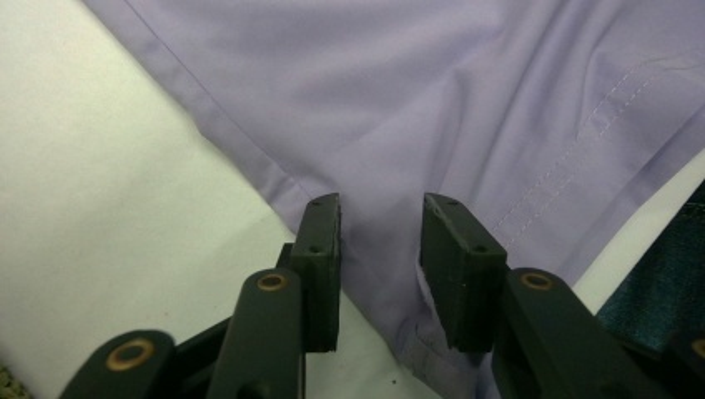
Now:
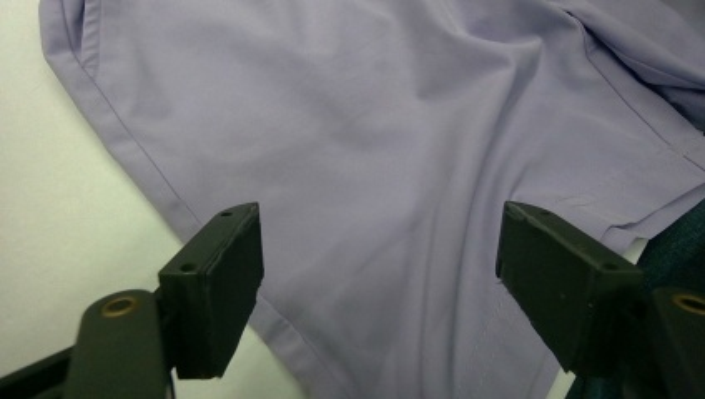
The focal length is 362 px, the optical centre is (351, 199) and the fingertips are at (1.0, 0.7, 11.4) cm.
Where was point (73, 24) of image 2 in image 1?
out of view
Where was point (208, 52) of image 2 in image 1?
out of view
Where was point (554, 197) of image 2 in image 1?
[643, 56]
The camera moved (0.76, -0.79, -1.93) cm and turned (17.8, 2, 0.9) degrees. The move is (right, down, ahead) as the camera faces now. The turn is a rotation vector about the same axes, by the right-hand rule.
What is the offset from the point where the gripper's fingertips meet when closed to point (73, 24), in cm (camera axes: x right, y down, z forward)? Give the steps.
Same point in image 1: out of view, so can't triangulate
Depth by eye: about 18.5 cm
Right of the camera: about -14.3 cm
Down from the camera: about -9.1 cm
From the fingertips = (right, down, depth) - fingertips = (-14.3, -9.1, 18.5) - (1.0, 0.7, 11.4) = (-15.3, -9.8, 7.1) cm
Would the fingertips close on that exact spot? no
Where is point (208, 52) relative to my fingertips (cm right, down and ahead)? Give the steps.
Same point in image 1: out of view, so can't triangulate
Depth by eye: about 19.0 cm
Right of the camera = (x - centre x) * depth / focal length = (208 - 351) * 19.0 / 362 = -7.5 cm
Down from the camera = (y - centre y) * depth / focal length = (52 - 199) * 19.0 / 362 = -7.7 cm
From the fingertips = (right, down, depth) - fingertips = (-7.5, -7.7, 19.0) - (1.0, 0.7, 11.4) = (-8.5, -8.4, 7.6) cm
Would the fingertips close on that exact spot? no
